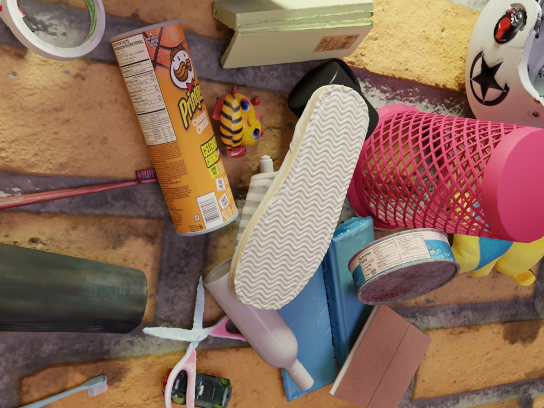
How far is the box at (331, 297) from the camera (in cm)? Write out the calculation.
Edge pixels: (372, 220), (284, 390)
Physical span parallel to the image plane ≈ 26.3 cm
Span in the image = √((372 - 284)² + (390 - 220)²) = 191 px
Focal length ≈ 520 px
Depth = focal length × physical span / span in the image = 520 × 26.3 / 191 = 71.6 cm
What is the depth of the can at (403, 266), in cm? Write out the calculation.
Edge pixels: (353, 281), (451, 249)
Physical span parallel to the image plane ≈ 12.9 cm
Span in the image = √((451 - 353)² + (281 - 249)²) = 103 px
Depth = focal length × physical span / span in the image = 520 × 12.9 / 103 = 65.1 cm
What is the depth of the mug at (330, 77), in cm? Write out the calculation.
Edge pixels: (290, 93), (378, 121)
Physical span parallel to the image plane ≈ 11.7 cm
Span in the image = √((378 - 290)² + (121 - 93)²) = 92 px
Depth = focal length × physical span / span in the image = 520 × 11.7 / 92 = 66.1 cm
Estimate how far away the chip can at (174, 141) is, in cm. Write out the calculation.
Edge pixels: (144, 27), (209, 232)
Physical span parallel to the image plane ≈ 23.2 cm
Span in the image = √((209 - 144)² + (232 - 27)²) = 215 px
Depth = focal length × physical span / span in the image = 520 × 23.2 / 215 = 56.1 cm
